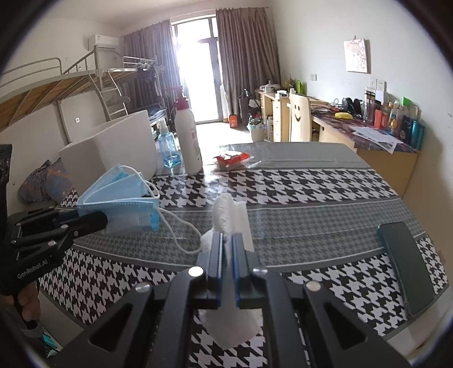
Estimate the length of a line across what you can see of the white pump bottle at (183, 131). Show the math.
True size: about 4.1 cm
Edge pixels: (176, 133), (196, 129)
Size in pixels = sqrt((196 - 176)^2 + (133 - 129)^2) = 20 px
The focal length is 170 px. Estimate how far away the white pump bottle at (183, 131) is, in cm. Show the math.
Depth = focal length * true size / size in pixels = 170 * 4.1 / 20 = 34.8 cm
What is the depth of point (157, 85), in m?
2.699
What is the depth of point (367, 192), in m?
0.266
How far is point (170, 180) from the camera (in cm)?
37.4
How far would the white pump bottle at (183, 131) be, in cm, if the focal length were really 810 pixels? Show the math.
Depth = focal length * true size / size in pixels = 810 * 4.1 / 20 = 166.0 cm
